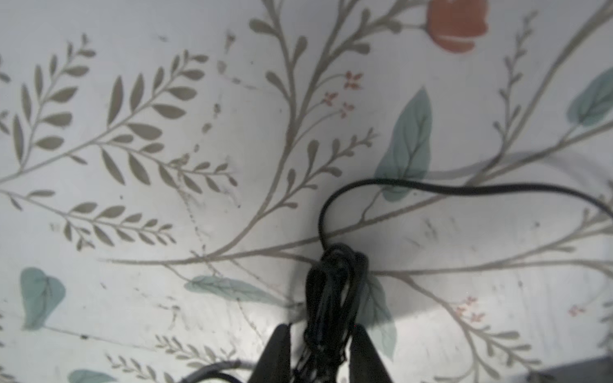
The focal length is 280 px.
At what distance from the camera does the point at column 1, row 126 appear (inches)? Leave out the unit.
3.8
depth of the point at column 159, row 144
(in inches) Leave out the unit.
3.6
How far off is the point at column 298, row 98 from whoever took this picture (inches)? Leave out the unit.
3.2
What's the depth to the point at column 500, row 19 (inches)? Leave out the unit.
2.7
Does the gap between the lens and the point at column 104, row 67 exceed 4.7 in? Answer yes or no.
no
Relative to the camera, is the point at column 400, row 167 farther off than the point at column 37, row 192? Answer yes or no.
no
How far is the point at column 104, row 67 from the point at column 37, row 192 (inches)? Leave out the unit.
2.0
